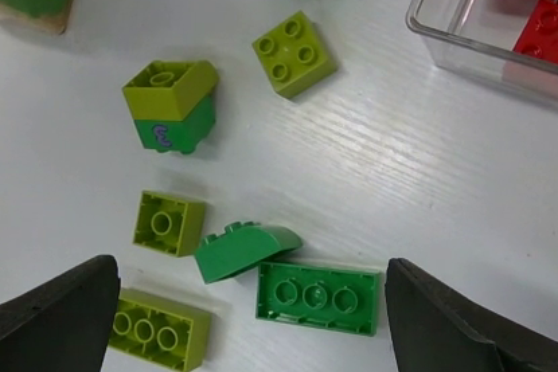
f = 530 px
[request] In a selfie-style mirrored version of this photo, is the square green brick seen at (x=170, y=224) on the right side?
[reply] yes
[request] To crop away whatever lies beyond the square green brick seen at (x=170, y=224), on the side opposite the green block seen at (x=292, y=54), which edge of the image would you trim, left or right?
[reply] left
